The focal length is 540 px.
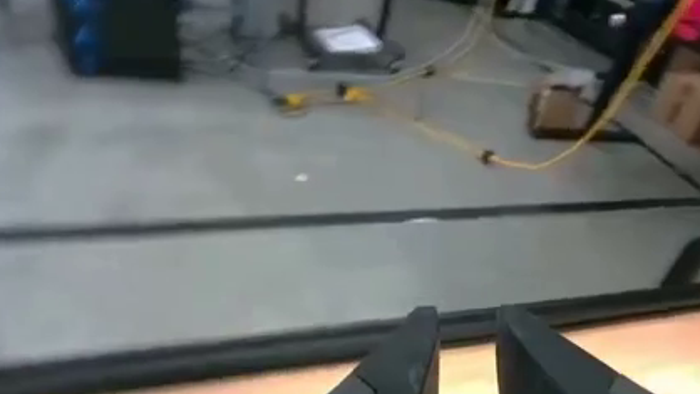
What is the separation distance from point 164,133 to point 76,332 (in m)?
0.987

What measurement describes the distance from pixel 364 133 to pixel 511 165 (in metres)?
0.676

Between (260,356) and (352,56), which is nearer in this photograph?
(260,356)

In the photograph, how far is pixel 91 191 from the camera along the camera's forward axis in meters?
1.693

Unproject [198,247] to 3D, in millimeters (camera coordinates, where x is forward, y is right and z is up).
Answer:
(1558, -417, -143)

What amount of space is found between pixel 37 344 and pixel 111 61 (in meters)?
1.294

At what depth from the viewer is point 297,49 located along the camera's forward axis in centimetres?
277.0

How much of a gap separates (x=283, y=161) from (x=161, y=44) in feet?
2.158

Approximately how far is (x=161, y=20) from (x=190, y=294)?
119.6 cm

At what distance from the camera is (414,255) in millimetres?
1699

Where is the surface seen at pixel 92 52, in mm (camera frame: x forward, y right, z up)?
(2131, -927, 519)

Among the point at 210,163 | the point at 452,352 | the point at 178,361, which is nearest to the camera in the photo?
the point at 178,361

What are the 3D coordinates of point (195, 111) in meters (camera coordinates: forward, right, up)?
(2.266, -0.606, 0.334)

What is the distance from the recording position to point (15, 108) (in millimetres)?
2024

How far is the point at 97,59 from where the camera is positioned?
84.72 inches

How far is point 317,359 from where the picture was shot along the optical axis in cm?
38.4

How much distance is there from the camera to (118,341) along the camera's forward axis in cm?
123.9

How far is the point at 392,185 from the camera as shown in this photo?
205.9 cm

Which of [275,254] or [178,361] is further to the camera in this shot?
[275,254]

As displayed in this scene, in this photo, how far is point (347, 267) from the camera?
1.593m

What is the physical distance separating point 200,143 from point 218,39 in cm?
84.2

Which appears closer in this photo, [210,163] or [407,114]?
[210,163]

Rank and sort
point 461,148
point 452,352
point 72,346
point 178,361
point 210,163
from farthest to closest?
point 461,148 → point 210,163 → point 72,346 → point 452,352 → point 178,361
